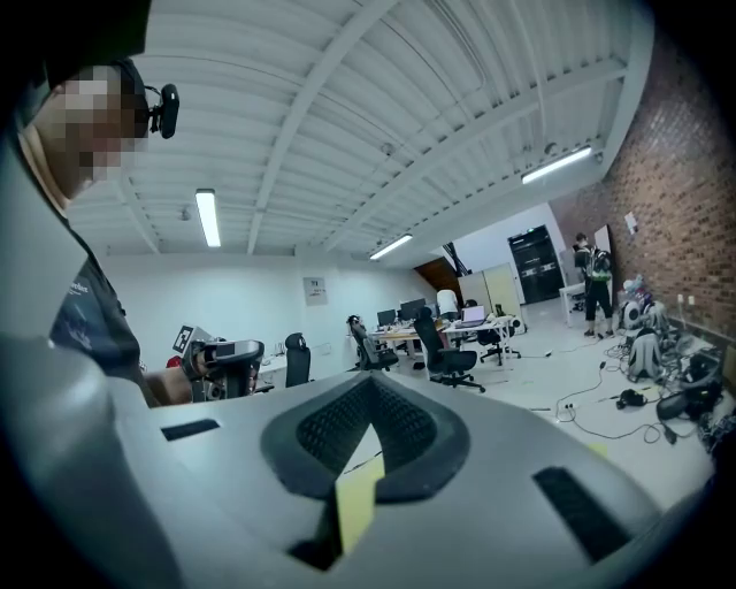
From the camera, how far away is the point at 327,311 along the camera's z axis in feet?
11.699

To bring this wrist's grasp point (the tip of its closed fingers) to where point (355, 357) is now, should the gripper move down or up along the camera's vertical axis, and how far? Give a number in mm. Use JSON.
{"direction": "down", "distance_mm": 1428}

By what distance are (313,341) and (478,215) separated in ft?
13.808

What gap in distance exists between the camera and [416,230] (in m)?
3.815

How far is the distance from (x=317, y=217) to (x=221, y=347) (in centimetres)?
292.0

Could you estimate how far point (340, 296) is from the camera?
386.1 cm

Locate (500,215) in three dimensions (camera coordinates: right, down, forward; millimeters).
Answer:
(2582, -1479, 2846)

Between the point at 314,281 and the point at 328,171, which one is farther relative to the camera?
the point at 314,281

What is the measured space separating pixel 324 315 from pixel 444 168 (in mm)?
3324

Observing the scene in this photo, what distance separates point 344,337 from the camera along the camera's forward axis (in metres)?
3.647

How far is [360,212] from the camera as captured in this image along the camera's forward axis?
2.715m

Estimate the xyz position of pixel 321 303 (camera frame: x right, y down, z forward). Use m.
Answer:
(-1.025, 0.273, 3.523)

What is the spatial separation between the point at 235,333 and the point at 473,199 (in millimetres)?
4901

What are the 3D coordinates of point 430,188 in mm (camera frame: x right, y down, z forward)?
(949, -1622, 2468)

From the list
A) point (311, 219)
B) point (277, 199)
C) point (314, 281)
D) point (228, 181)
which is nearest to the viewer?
point (228, 181)

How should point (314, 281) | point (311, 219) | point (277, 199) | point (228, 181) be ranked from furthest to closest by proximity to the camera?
point (314, 281), point (311, 219), point (277, 199), point (228, 181)

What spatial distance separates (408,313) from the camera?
340.8 centimetres

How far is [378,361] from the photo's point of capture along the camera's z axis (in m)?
2.374

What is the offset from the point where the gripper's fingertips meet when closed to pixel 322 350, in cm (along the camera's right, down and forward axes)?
(-95.6, 114.8, 319.1)

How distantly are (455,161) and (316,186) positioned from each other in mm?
1907

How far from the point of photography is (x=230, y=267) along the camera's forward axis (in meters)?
2.708

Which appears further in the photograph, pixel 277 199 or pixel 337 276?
pixel 337 276

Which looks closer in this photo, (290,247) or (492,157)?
(492,157)

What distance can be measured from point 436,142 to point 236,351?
8.029 ft

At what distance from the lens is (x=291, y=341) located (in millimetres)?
1626

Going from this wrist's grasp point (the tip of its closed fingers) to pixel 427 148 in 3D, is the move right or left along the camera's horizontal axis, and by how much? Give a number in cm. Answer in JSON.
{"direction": "right", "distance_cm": 67.3}

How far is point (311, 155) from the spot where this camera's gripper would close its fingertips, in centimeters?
216.9
